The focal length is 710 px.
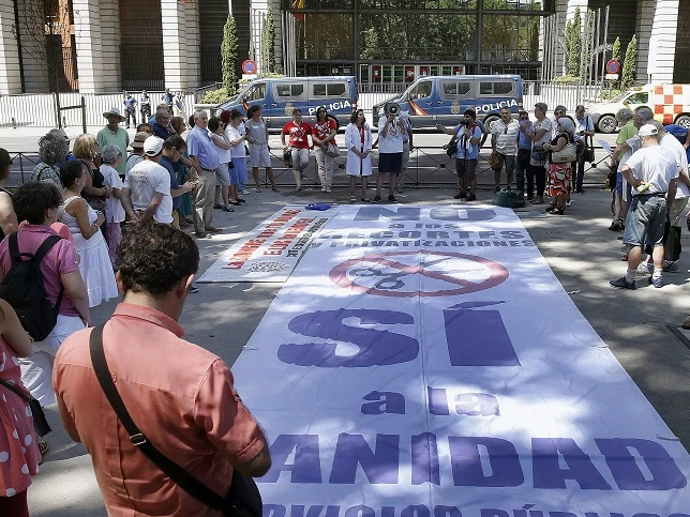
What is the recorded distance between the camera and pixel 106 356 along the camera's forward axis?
7.51 feet

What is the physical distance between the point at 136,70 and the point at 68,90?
446 centimetres

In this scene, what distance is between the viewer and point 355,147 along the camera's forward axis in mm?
14055

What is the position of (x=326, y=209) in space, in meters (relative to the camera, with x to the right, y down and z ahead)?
(-0.34, -0.92, 13.27)

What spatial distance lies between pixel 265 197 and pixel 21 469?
11.5 meters

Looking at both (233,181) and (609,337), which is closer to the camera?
(609,337)

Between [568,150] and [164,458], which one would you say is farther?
[568,150]

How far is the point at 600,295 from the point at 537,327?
149 centimetres

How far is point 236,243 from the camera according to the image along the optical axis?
1086 cm

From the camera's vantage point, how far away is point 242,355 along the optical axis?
6.56 m

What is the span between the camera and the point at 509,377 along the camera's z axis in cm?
591

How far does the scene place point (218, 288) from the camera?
8746 millimetres

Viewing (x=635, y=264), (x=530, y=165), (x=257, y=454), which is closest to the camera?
(x=257, y=454)

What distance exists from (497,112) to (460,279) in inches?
775

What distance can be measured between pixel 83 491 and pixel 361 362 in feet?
8.26

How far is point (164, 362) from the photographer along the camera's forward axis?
2.23 meters

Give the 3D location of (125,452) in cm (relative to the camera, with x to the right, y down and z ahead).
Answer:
(-70, 63, 237)

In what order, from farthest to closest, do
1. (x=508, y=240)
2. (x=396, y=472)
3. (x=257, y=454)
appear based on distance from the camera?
(x=508, y=240)
(x=396, y=472)
(x=257, y=454)

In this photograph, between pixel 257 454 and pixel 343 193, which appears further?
pixel 343 193

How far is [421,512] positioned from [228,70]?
112 feet

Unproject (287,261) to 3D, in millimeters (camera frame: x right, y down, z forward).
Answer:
(-767, 42, 9714)

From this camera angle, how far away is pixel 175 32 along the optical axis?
38770 mm

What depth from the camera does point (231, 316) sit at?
25.4 feet
